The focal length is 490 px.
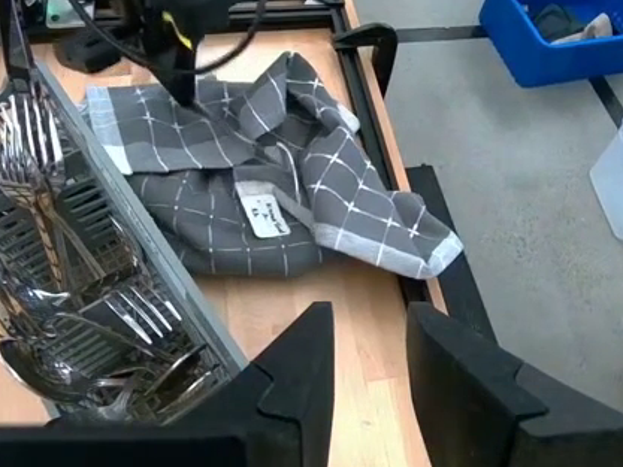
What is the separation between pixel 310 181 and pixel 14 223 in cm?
21.9

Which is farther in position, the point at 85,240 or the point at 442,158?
the point at 442,158

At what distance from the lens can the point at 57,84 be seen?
28.7cm

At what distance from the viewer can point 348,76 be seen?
560 millimetres

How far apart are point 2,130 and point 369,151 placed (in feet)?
1.047

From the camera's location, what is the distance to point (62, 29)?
1.839 ft

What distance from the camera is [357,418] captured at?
0.404 metres

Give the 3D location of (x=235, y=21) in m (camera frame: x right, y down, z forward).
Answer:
(-0.092, -0.257, 0.594)

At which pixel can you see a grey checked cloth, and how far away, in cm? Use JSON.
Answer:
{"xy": [281, 173], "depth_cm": 47.2}

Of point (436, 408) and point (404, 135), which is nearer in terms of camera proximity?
point (436, 408)

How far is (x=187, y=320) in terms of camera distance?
0.799ft

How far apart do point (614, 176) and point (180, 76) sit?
57.17 inches

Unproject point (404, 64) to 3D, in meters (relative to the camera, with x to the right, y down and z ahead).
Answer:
(0.342, -0.620, 1.785)

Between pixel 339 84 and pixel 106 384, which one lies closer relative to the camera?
pixel 106 384

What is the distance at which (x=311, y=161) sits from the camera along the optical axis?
428mm

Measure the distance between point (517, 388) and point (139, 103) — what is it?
48.3 cm

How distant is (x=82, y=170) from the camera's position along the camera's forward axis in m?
0.300

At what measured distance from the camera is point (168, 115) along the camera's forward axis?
483 millimetres
